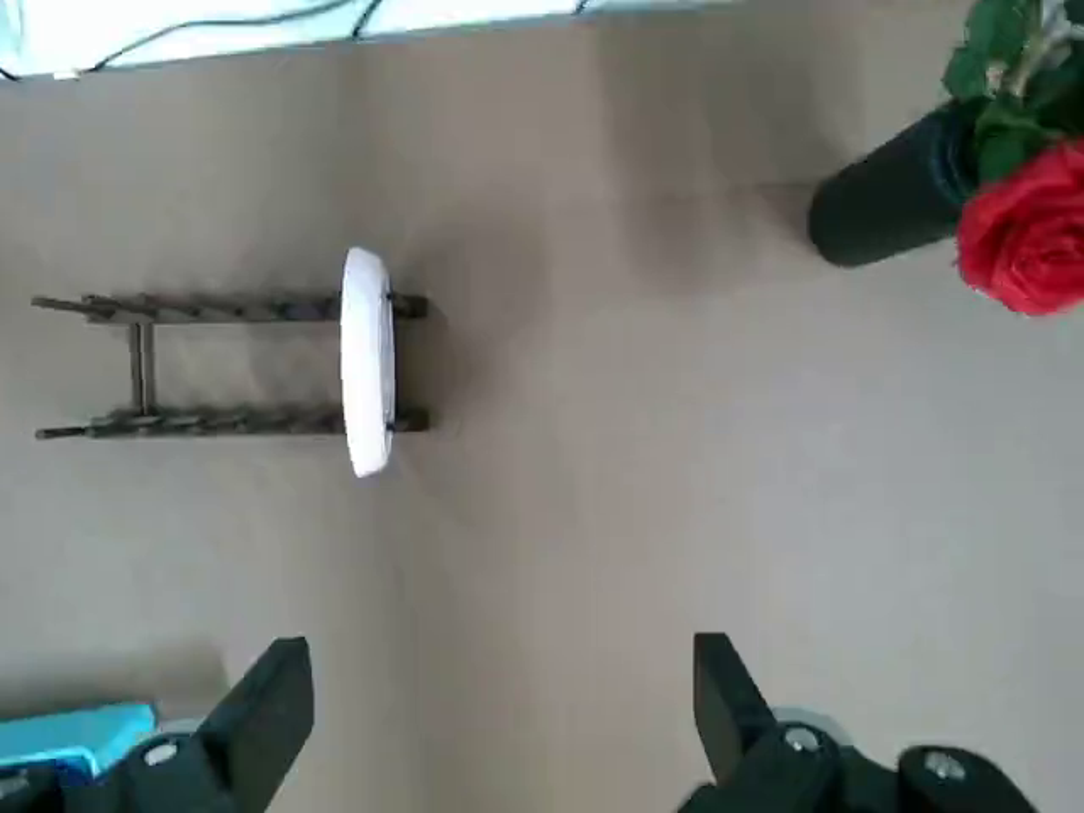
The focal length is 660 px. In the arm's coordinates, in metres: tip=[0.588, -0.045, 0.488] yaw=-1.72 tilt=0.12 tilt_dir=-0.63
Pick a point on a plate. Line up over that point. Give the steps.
Plate: pixel (365, 361)
Where the gripper would land: (510, 460)
Error right in the image ≈ -0.099 m
Error up in the image ≈ 0.085 m
Image right, in the arm's axes = (cos(yaw), sin(yaw)) = (cos(-1.72), sin(-1.72)) = (-0.149, -0.989)
Image up, in the arm's axes = (-sin(yaw), cos(yaw)) = (0.989, -0.149)
Move = error right * image right + error up * image up = -0.099 * (-0.149, -0.989) + 0.085 * (0.989, -0.149) = (0.099, 0.085) m
Goal = tip + move = (0.588, -0.045) + (0.099, 0.085) = (0.687, 0.040) m
Distance to move = sqrt(0.099^2 + 0.085^2) = 0.130 m
Lined up to begin with (within 0.02 m)? 0.130 >= 0.02, so no
